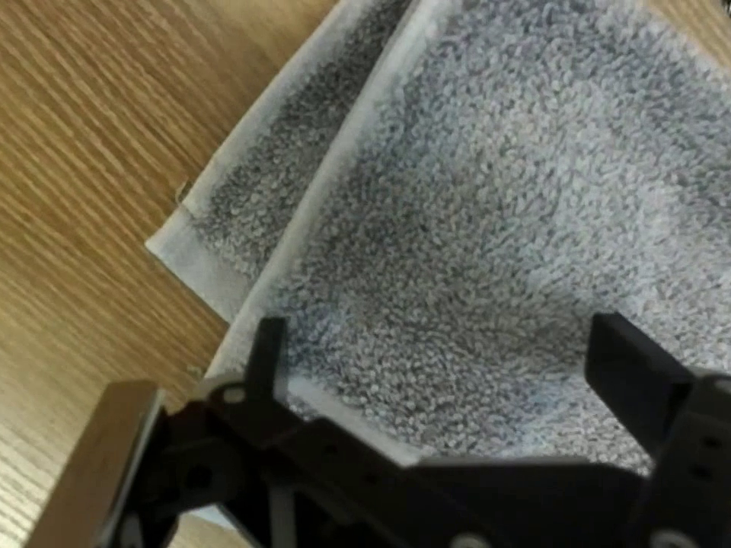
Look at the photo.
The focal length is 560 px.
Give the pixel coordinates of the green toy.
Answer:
not found
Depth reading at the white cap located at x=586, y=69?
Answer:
not visible
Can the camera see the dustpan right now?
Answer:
no
Give a pixel on the towel, and its distance along the optical axis in m.
Answer:
x=505, y=221, 0.169 m
how far apart the surface at x=701, y=388 and the surface at x=406, y=234
Answer:
about 0.085 m
